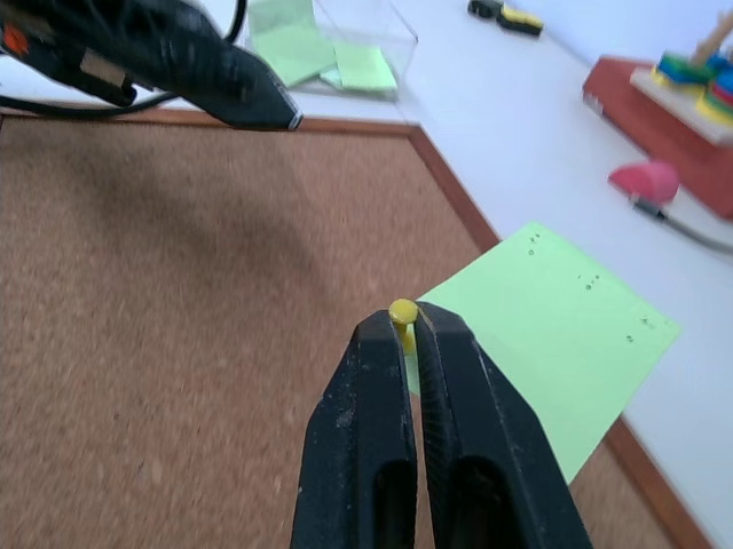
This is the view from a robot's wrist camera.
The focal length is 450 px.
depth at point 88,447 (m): 0.148
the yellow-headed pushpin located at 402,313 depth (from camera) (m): 0.101
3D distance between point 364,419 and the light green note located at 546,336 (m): 0.074
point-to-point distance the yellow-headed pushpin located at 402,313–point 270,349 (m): 0.105
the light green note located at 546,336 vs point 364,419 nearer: point 364,419
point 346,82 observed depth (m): 0.367
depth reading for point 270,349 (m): 0.191
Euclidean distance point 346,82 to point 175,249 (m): 0.225
